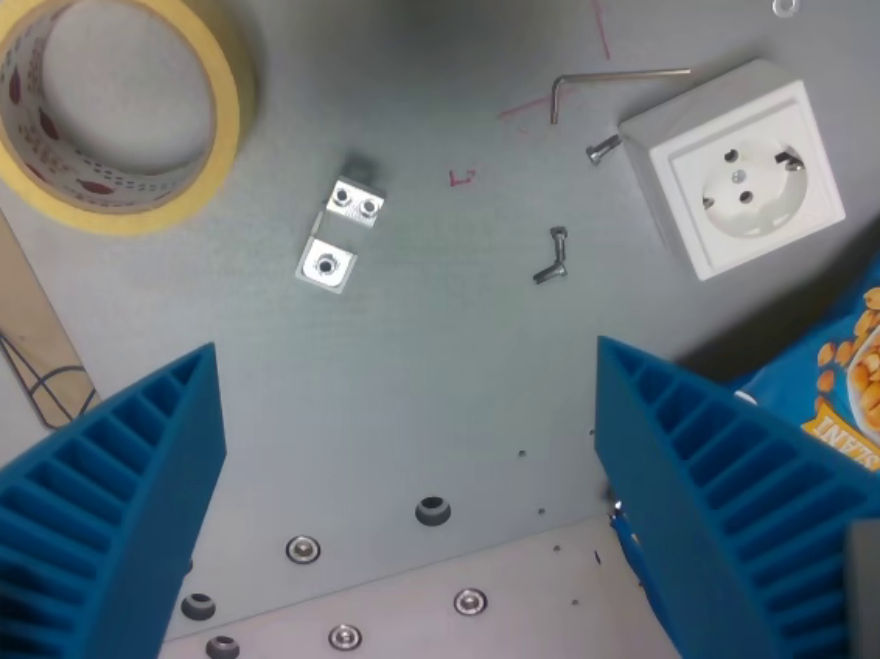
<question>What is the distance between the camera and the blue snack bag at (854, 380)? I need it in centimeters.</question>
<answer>Around 40.3 cm.</answer>
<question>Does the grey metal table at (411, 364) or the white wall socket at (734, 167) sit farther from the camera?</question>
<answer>The grey metal table.</answer>
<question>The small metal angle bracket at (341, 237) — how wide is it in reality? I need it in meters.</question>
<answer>Around 0.019 m.</answer>
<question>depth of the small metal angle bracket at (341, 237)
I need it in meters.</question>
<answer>Around 0.391 m.</answer>
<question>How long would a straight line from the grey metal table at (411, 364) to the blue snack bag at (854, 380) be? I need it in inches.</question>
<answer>Around 7.5 in.</answer>
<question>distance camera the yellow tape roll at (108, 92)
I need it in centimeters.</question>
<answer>Around 39.0 cm.</answer>
